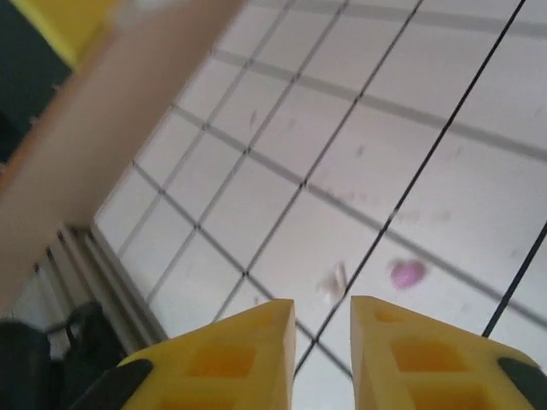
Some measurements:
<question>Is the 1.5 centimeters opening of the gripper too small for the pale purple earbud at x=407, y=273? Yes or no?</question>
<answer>Yes.</answer>
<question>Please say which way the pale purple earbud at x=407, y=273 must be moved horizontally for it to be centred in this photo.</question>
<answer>Left.</answer>
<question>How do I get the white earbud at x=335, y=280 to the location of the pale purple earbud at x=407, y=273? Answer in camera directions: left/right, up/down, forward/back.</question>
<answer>Right by 5.1 centimeters, up by 1.3 centimeters, back by 3.0 centimeters.</answer>
